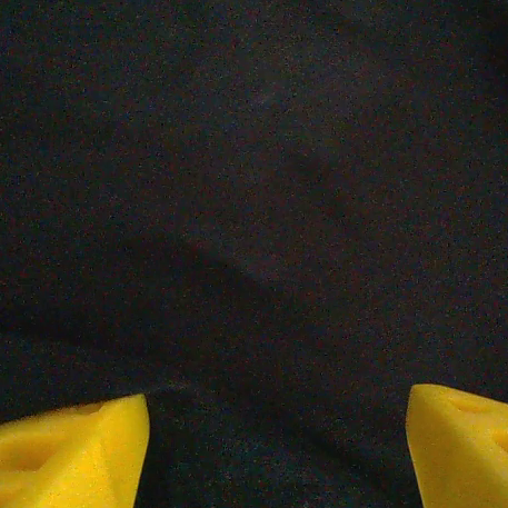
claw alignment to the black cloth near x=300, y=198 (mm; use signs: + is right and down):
[7, -29]
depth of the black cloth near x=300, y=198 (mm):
127
